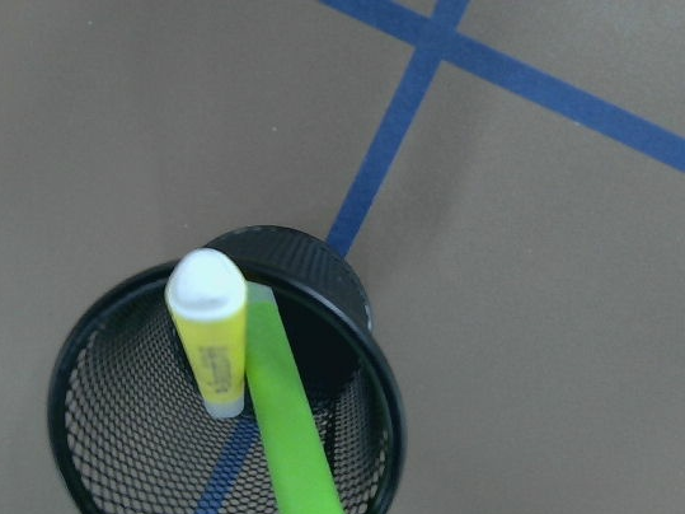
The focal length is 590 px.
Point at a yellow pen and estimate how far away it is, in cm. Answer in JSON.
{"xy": [210, 339], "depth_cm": 12.8}
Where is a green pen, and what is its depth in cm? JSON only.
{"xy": [298, 465], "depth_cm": 13.8}
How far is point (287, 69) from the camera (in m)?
0.213
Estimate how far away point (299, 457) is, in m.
0.139
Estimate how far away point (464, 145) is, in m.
0.213
